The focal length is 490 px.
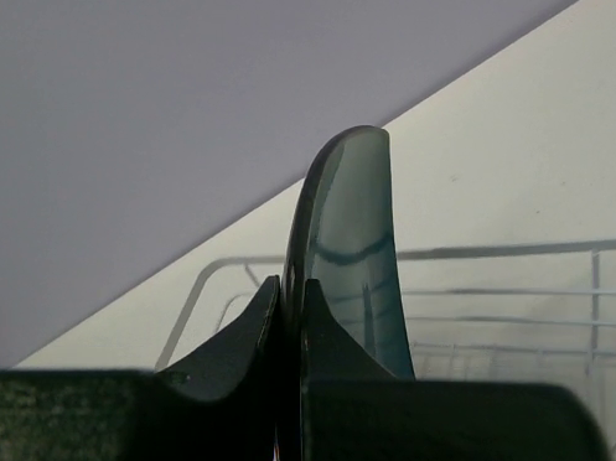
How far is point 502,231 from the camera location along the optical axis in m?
0.427

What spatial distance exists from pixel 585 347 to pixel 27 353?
60.9cm

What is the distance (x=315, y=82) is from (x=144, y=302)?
0.324m

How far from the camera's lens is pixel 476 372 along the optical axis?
1.169ft

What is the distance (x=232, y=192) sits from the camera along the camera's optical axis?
0.575 meters

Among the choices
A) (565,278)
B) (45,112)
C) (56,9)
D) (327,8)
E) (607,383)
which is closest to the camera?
(607,383)

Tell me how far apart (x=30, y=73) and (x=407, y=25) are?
15.04 inches

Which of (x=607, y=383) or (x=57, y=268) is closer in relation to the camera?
(x=607, y=383)

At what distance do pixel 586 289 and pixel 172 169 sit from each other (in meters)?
0.411

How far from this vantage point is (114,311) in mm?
591

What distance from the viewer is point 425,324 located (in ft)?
1.315

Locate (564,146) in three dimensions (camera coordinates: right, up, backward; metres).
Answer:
(0.245, 0.080, -0.458)

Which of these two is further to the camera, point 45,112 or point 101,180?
point 101,180

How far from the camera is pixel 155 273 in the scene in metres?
0.602

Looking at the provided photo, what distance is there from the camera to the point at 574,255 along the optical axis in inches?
15.05

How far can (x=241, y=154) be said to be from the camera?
55.1cm

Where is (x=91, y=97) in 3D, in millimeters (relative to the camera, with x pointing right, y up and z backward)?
(-206, 126, -459)

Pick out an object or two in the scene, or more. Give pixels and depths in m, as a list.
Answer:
- glossy dark teal plate [352, 229]: 0.188 m
